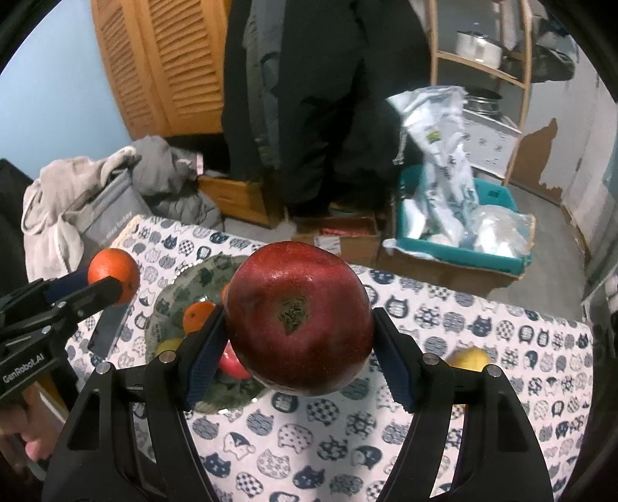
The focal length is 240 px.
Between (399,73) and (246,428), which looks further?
(399,73)

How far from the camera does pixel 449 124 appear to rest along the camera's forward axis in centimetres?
40.1

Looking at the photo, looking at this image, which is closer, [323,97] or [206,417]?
[206,417]

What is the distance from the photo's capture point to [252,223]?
1.001 meters

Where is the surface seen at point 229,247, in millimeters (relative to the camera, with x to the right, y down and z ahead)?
(-129, -5, 429)

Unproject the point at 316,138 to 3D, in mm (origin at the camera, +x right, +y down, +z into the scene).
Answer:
(38, -240, 471)

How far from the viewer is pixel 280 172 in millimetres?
549

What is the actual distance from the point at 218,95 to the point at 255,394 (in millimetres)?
740

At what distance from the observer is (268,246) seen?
0.350 ft

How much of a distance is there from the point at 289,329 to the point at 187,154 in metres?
1.015

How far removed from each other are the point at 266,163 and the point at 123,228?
1.407ft

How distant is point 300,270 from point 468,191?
589mm

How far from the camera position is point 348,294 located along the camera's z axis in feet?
0.300

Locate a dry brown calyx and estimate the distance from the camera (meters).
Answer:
(299, 323), 0.083 meters

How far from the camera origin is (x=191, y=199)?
2.894ft

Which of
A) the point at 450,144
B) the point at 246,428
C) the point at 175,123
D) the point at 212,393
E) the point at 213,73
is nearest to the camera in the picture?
the point at 246,428

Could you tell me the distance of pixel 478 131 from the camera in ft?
1.460

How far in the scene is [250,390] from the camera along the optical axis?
0.279 meters
